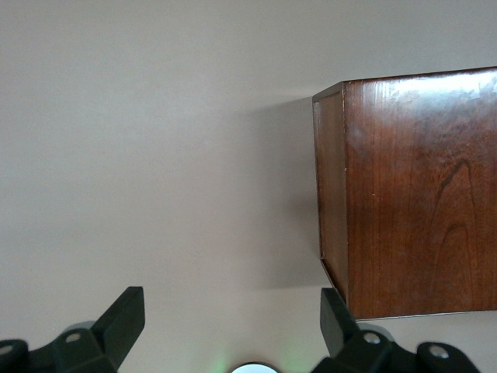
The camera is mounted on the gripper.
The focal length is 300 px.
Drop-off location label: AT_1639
**Question:** To get my fingers lined up with the box at (418, 194), which way and how far do I move sideways (millimeters)? Format: JSON Positive means left.
**Answer:** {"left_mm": -239}

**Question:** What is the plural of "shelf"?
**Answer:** The plural of "shelf" is "shelves".

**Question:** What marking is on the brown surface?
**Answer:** It has a dark, streaky wood grain with a curved, arch-like pattern.

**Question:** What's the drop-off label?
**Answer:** AT_1639

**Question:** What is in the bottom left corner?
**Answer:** It is a black gripper finger with screws in it.

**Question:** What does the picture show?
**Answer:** A glossy brown wooden box or cabinet against a plain off-white surface, with two black gripper fingers at the bottom.

